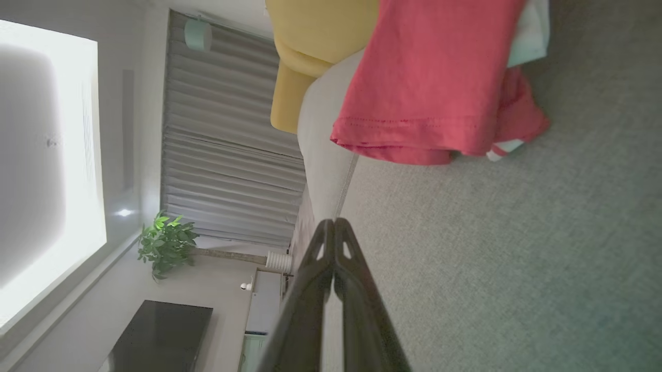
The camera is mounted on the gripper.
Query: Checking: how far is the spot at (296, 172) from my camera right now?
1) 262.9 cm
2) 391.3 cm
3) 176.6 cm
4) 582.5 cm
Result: 2
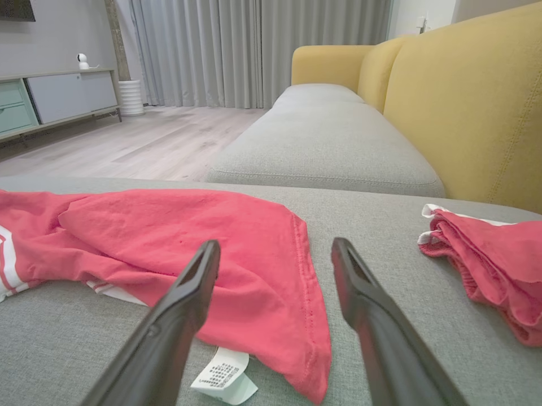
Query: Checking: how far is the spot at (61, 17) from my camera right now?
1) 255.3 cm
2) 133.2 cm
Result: 1
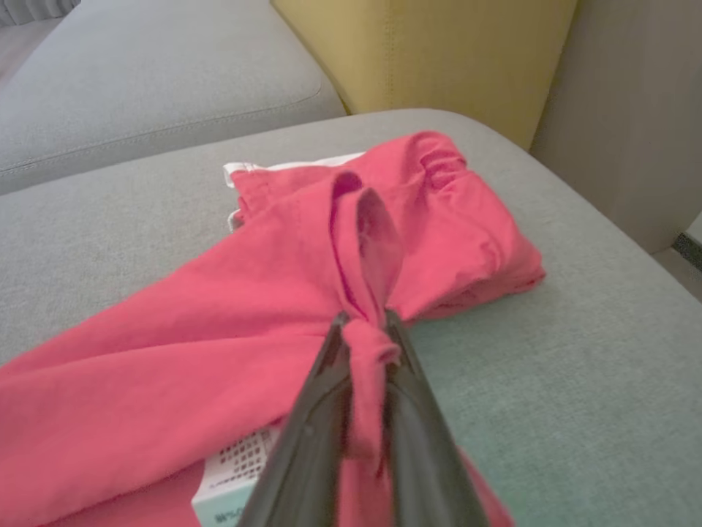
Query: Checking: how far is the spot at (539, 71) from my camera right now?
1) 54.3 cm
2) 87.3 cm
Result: 1
